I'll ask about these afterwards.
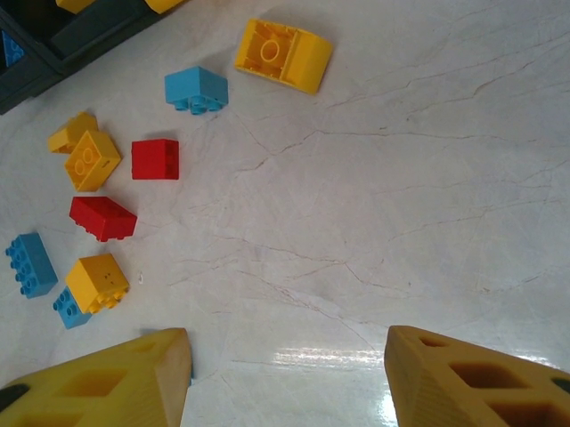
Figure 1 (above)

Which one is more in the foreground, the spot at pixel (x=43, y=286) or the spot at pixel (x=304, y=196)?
Closer: the spot at pixel (x=304, y=196)
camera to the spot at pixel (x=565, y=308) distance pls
Around 0.169 meters.
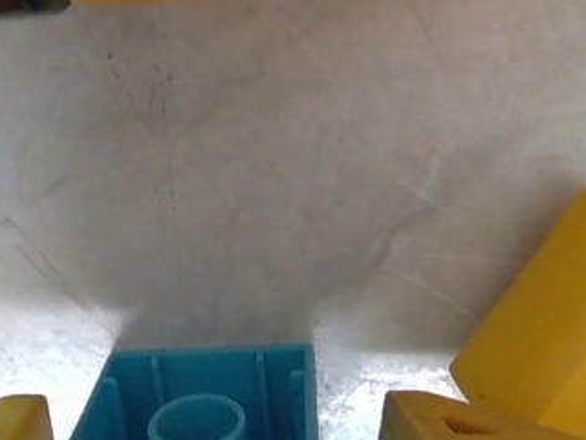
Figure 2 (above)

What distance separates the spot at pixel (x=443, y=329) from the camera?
That's 0.110 meters.
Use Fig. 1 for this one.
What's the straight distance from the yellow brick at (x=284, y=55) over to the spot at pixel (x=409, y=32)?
Estimated: 0.073 meters.
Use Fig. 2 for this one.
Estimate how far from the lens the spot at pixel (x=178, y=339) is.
Looks like 0.111 meters.
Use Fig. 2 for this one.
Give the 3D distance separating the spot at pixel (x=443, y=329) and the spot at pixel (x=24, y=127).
Looks like 0.068 meters.
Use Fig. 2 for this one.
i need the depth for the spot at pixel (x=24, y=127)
0.099 meters.
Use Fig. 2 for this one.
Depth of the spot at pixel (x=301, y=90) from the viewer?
Estimated at 0.098 meters.
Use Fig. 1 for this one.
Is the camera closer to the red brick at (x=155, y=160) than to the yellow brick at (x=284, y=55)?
No
